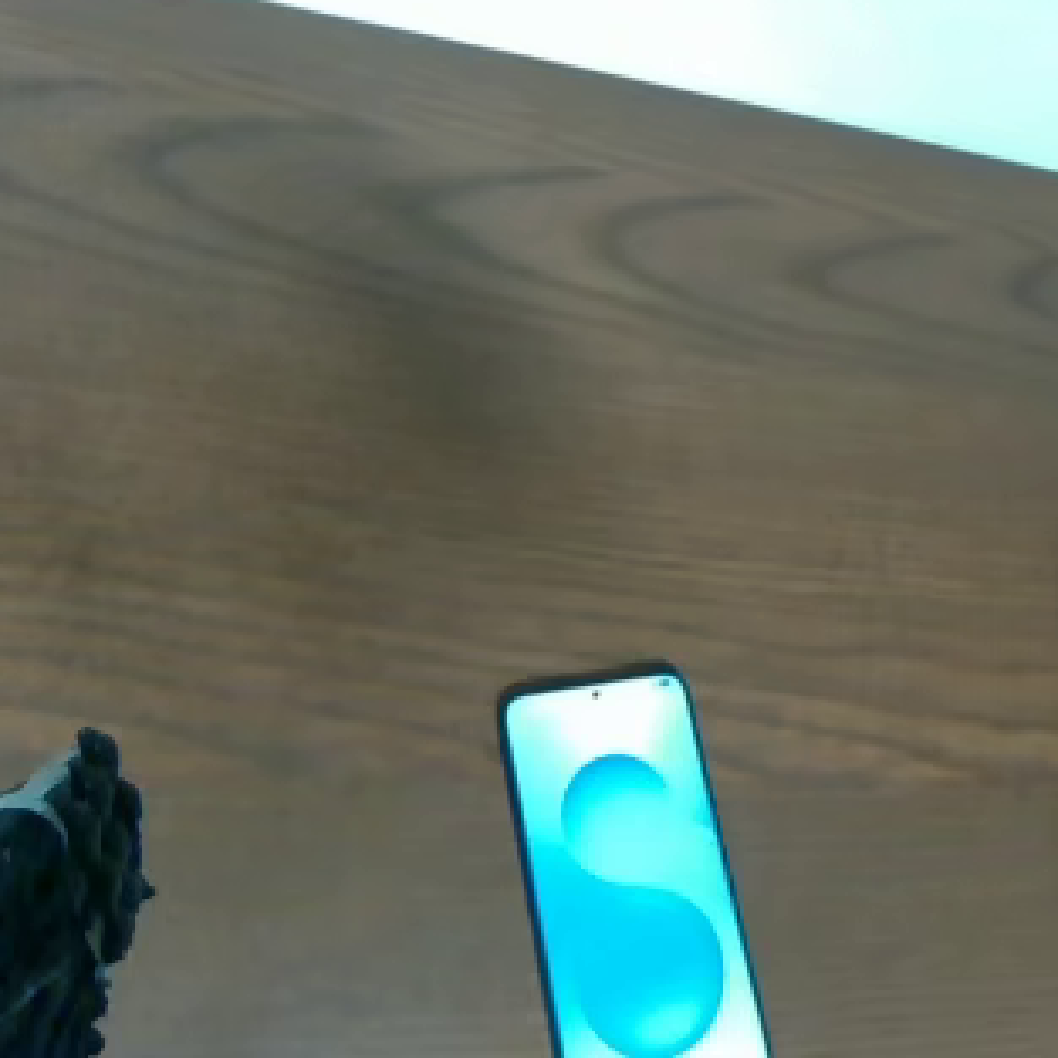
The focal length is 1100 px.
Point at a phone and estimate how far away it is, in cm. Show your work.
Location: (650, 985)
Endpoints: (529, 889), (725, 855)
Span in the image = sqrt((725 - 529)^2 + (889 - 855)^2) = 199 px
Physical span ≈ 7.5 cm
Distance = focal length * physical span / span in the image = 1100 * 7.5 / 199 = 41.5 cm
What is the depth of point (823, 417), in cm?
52.1
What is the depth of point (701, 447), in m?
0.490
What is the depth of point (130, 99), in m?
0.468
